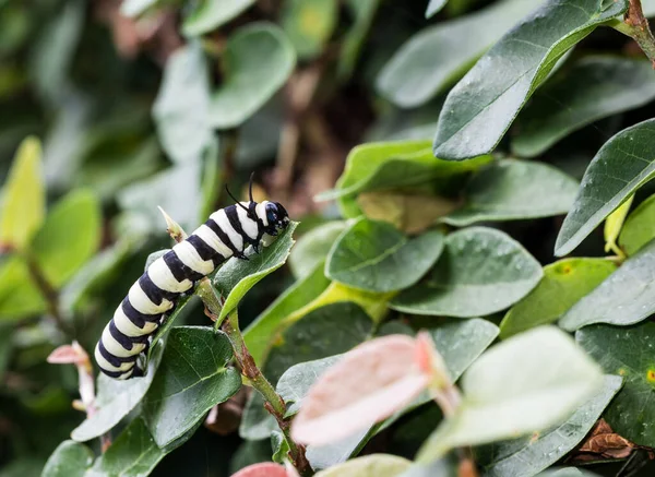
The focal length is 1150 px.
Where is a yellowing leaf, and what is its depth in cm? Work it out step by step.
Pixel: (616, 226)
Edges: (608, 251), (630, 195)
Span in the image = √((630 − 608)² + (251 − 195)²) = 60 px
True span ≈ 1.1 cm
Depth = focal length × true span / span in the image = 1150 × 1.1 / 60 = 21.1 cm
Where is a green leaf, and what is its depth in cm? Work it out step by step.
Pixel: (517, 392)
Edges: (417, 457), (583, 353)
Span in the image = √((583 − 417)² + (457 − 353)²) = 196 px
True span ≈ 2.5 cm
Depth = focal length × true span / span in the image = 1150 × 2.5 / 196 = 14.7 cm
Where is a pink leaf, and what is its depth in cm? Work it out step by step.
Pixel: (360, 390)
Edges: (294, 437), (418, 352)
Span in the image = √((418 − 294)² + (437 − 352)²) = 150 px
True span ≈ 2.0 cm
Depth = focal length × true span / span in the image = 1150 × 2.0 / 150 = 15.3 cm
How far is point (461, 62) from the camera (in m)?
0.275
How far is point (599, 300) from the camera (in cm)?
20.3
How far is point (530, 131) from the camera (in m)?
0.253
